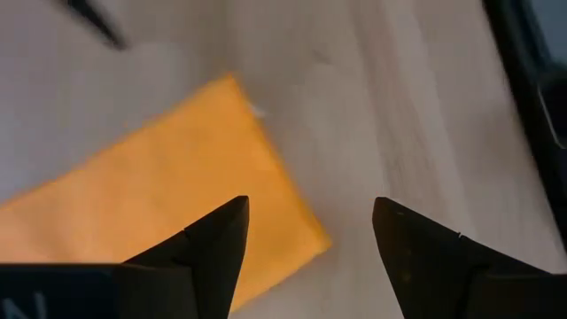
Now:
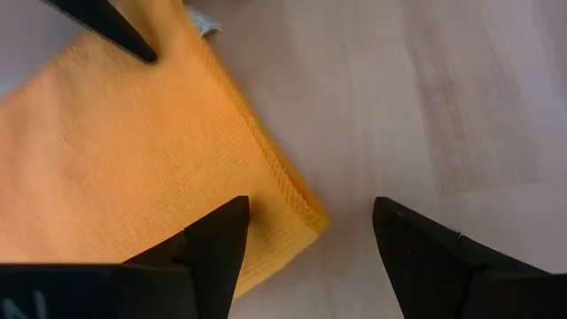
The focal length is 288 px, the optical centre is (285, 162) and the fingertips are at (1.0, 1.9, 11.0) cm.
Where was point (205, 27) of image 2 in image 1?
[254, 114]
